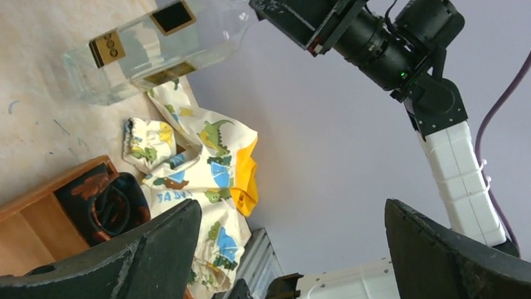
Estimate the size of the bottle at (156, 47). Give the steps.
Physical size: about 23.4 cm
Opposite edges: (71, 83), (251, 8)
Size in pixels = sqrt((251 - 71)^2 + (83 - 8)^2) = 195 px
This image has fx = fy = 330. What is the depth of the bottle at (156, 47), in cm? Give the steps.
Depth = focal length * physical size / size in pixels = 330 * 23.4 / 195 = 39.6 cm
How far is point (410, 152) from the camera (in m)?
0.771
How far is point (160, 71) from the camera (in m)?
0.378
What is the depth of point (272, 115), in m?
0.807
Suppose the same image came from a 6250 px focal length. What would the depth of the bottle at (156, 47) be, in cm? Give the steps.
Depth = focal length * physical size / size in pixels = 6250 * 23.4 / 195 = 750.0 cm
